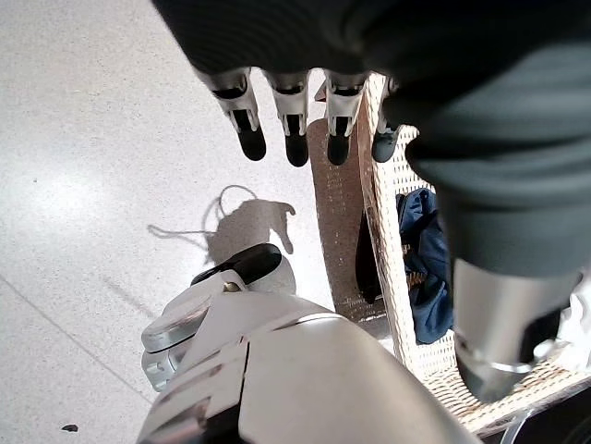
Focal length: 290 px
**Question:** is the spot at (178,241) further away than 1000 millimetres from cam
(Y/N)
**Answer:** N

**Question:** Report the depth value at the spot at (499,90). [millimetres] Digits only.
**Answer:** 47

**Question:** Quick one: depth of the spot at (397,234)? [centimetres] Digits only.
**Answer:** 30.0

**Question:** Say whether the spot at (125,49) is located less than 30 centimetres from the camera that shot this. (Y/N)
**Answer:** N

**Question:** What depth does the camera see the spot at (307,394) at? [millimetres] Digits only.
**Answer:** 72

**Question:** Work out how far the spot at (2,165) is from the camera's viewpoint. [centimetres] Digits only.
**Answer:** 53.7

